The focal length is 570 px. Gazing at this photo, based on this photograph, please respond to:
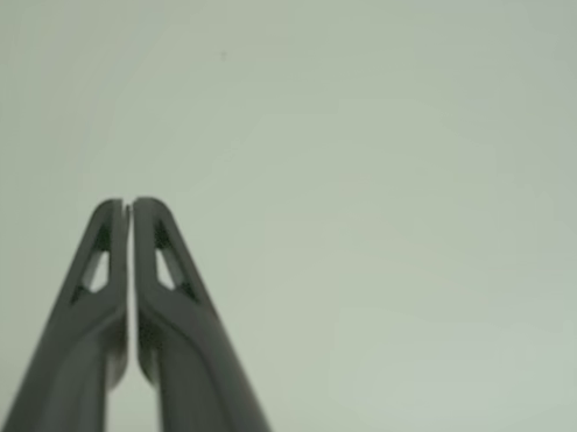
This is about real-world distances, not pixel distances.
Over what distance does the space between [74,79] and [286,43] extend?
0.720ft

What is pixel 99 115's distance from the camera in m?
0.580

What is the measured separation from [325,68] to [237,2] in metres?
0.120

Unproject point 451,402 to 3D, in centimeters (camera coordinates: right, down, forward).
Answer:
(23.9, 28.4, 100.1)

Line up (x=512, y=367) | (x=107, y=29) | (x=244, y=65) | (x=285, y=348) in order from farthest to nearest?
(x=512, y=367) > (x=285, y=348) > (x=244, y=65) > (x=107, y=29)

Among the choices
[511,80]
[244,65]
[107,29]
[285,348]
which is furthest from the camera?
[285,348]

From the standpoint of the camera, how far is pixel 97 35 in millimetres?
528

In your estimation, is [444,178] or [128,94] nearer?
[128,94]

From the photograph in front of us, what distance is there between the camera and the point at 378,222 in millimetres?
758

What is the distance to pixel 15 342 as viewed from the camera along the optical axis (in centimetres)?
74.9

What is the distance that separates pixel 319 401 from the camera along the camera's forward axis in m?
0.949

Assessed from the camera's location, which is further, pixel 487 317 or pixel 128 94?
pixel 487 317

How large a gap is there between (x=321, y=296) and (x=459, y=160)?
9.62 inches

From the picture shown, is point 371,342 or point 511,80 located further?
point 371,342

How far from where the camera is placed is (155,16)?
0.534 metres

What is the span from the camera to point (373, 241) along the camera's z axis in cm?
77.4

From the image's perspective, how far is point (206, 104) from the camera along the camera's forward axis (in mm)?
605

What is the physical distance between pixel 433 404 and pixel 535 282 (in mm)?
262

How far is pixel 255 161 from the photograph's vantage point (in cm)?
66.4

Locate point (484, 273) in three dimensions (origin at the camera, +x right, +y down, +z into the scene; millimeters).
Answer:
(241, 71, 839)

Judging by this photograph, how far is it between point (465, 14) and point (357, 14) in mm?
108

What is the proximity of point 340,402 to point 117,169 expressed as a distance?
0.545 metres

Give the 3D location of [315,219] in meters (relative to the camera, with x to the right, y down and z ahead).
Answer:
(0.029, 0.003, 0.734)
